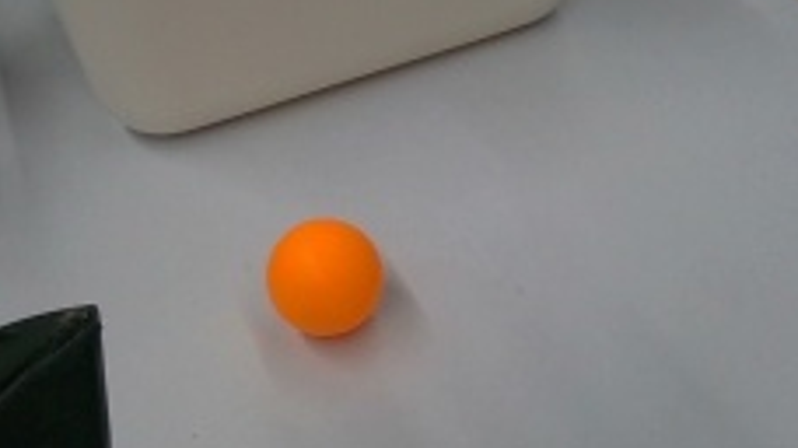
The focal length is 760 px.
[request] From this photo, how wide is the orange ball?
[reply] 3.8cm, roughly.
